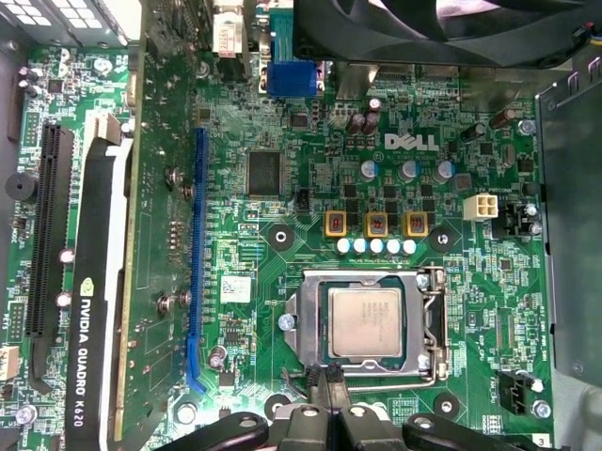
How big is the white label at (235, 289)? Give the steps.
Physical span: about 1.3 cm
Opposite edges: (220, 289), (250, 289)
Span in the image = 250 - 220 = 30 px
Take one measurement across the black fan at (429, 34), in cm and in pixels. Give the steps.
Physical span: about 8.9 cm
Opposite edges: (294, 34), (583, 34)
Span in the image = 583 - 294 = 289 px
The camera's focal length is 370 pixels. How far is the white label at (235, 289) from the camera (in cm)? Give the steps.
Distance from the camera = focal length * physical span / span in the image = 370 * 1.3 / 30 = 16.0 cm
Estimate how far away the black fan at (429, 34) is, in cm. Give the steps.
Distance from the camera = focal length * physical span / span in the image = 370 * 8.9 / 289 = 11.4 cm
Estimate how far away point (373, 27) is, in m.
0.119
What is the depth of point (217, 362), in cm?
15.0
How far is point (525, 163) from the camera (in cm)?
17.8
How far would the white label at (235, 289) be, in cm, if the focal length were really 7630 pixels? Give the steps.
Distance from the camera = focal length * physical span / span in the image = 7630 * 1.3 / 30 = 330.6 cm
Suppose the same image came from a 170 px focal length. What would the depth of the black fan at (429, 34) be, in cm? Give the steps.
Distance from the camera = focal length * physical span / span in the image = 170 * 8.9 / 289 = 5.2 cm
